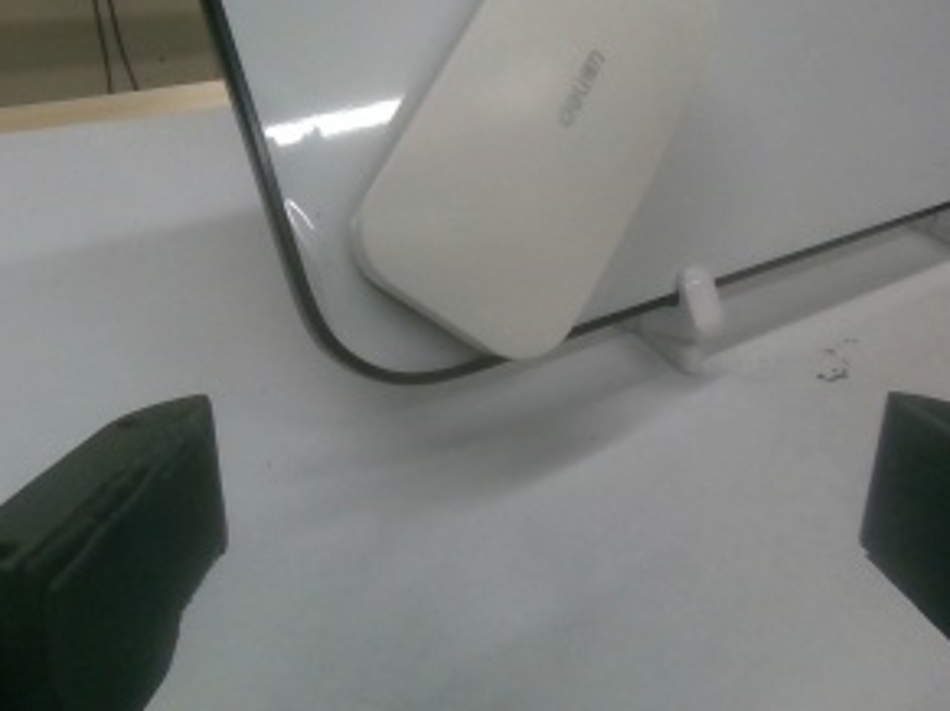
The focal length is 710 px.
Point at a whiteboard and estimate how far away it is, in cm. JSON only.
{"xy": [889, 92], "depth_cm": 26.7}
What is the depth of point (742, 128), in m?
0.24
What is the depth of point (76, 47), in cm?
121.0
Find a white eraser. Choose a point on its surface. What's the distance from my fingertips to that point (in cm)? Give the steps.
Where the fingertips would meet: at (534, 425), depth ≈ 11.4 cm
White eraser: at (514, 177), depth ≈ 17.5 cm
Ahead = object depth - fingertip depth = 17.5 - 11.4 = 6.1 cm
Right of the fingertips ≈ 0.0 cm
Down from the fingertips ≈ -5.7 cm
Distance = sqrt(ahead^2 + right^2 + down^2) = sqrt(6.1^2 + 0.0^2 + (-5.7)^2) = 8.3 cm
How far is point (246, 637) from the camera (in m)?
0.17
